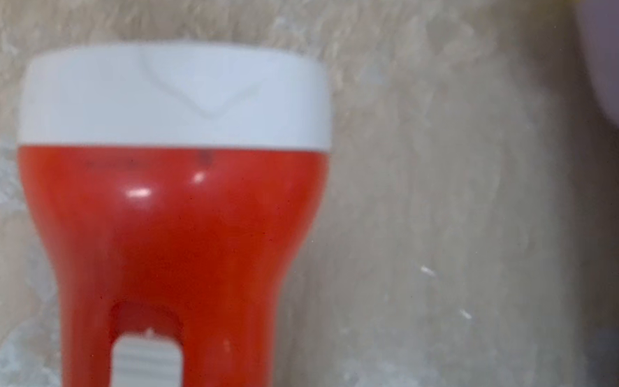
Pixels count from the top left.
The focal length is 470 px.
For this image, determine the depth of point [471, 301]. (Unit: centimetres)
11.0
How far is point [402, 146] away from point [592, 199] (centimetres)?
3.7
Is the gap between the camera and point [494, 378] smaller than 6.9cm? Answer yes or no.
No
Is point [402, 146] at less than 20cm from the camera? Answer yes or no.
Yes
